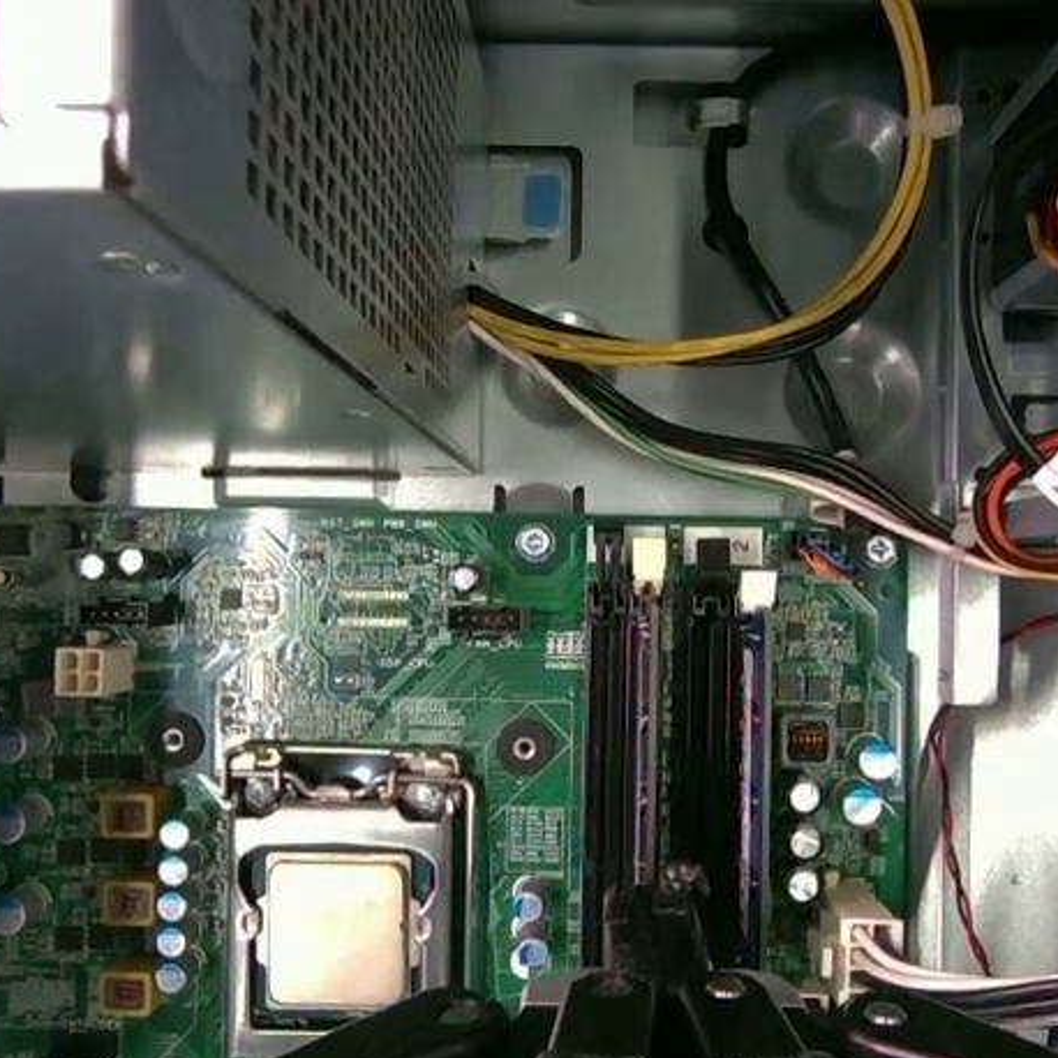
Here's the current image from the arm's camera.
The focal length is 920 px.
The square processor socket at (336, 948): how wide? Round it. Spell it out.
Answer: Three centimetres.
How far does the green motherboard at (218, 784) lie from the point of view of this shot? Round it. Spell it out.
Answer: Nineteen centimetres.
If I'm looking through this camera, how far away is the square processor socket at (336, 948)? Round it. Spell it out.
Answer: Nineteen centimetres.
